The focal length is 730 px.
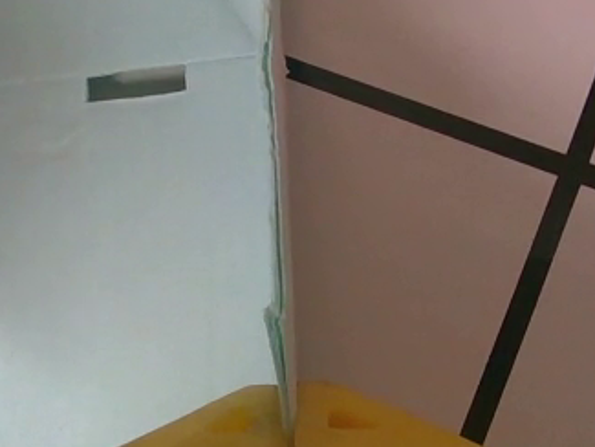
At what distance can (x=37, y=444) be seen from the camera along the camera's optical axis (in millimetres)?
131

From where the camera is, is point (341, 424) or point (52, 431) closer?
point (341, 424)

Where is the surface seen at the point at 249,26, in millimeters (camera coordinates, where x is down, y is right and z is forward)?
(-37, -9, 132)

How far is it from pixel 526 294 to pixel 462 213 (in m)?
0.017

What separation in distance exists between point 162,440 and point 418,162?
71mm

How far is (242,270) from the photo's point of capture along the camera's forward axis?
0.127 meters

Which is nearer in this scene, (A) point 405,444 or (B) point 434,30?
(A) point 405,444

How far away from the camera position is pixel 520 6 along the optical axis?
12.9 cm

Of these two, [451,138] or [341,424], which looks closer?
[341,424]

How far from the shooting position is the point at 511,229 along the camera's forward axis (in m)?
0.125

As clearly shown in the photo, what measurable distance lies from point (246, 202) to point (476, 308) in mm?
43

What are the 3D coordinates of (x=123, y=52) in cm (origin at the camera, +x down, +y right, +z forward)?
(-3.3, -3.4, 13.6)

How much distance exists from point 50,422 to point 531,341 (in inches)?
3.34

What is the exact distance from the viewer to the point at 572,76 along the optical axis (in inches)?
4.96

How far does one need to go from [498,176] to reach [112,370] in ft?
0.249

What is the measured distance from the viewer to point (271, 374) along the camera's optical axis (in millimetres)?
125

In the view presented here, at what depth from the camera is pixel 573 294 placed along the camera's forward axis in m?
0.122

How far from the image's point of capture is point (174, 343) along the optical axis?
0.420ft

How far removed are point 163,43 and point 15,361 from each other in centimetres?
6.5

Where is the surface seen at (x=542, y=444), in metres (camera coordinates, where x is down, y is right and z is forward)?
(0.035, 0.039, 0.120)

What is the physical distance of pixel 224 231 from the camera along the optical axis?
0.129 m
